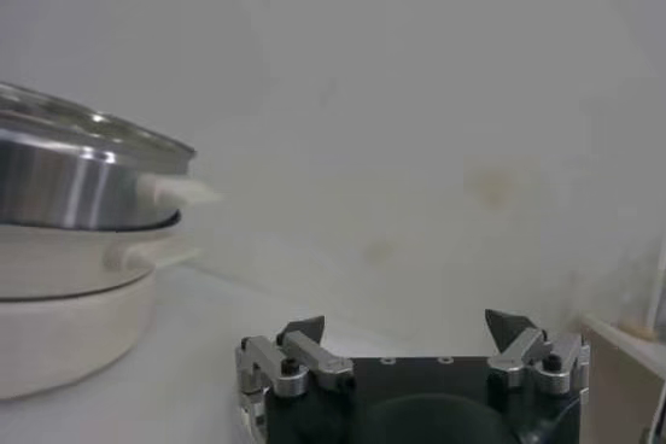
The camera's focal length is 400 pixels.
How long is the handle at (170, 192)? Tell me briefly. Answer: 7.8 cm, roughly.
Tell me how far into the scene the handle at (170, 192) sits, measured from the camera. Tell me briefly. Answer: 33.4 cm, roughly.
